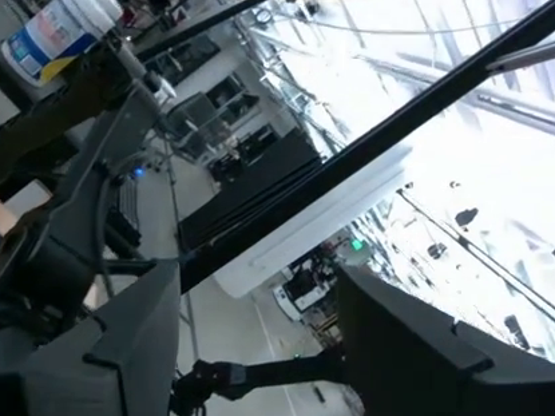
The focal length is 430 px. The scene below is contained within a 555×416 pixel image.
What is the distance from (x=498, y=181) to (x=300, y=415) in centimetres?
295.0

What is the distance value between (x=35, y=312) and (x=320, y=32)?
4891 mm

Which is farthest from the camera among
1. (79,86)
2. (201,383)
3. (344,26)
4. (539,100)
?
(344,26)

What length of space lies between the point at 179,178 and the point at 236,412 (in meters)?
2.73

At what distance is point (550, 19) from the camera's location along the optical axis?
692 millimetres

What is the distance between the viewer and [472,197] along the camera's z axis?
471.0 centimetres

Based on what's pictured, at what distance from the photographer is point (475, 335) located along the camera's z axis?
76 mm

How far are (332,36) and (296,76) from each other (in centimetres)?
55.9

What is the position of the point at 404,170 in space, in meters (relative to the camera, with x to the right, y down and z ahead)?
(1.220, -0.366, 4.408)

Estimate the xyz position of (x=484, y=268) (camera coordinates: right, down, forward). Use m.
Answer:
(2.003, 0.589, 4.492)

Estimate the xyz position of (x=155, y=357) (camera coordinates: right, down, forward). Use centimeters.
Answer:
(-2.2, 2.7, 7.6)

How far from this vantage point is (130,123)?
1.348 feet

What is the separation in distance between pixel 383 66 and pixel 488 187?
1.58m

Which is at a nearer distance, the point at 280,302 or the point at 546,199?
the point at 546,199

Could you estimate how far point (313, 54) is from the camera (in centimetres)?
482.1

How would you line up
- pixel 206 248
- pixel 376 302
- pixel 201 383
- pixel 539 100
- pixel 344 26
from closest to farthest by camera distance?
pixel 376 302
pixel 206 248
pixel 201 383
pixel 539 100
pixel 344 26

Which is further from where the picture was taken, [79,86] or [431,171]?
[431,171]

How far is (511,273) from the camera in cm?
419.2

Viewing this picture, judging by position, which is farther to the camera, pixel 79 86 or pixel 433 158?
pixel 433 158

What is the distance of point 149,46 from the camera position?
33.26 inches

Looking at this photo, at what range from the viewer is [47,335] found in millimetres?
318

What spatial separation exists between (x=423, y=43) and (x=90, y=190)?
4.11 metres

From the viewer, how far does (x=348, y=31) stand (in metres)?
4.58
